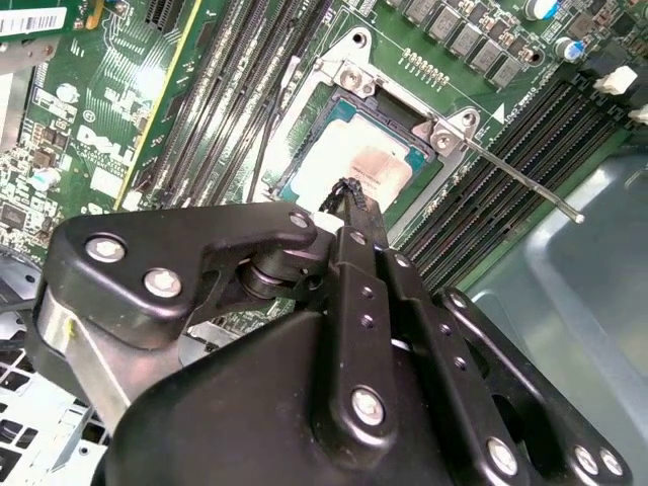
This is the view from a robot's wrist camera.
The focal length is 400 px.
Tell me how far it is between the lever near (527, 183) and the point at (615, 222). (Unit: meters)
0.038 m
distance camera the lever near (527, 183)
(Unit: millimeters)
173 mm
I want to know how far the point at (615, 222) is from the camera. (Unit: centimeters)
16.5 cm
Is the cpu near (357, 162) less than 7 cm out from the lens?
no
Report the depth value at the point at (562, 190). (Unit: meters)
0.184 m
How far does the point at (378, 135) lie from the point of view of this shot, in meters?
0.167 m
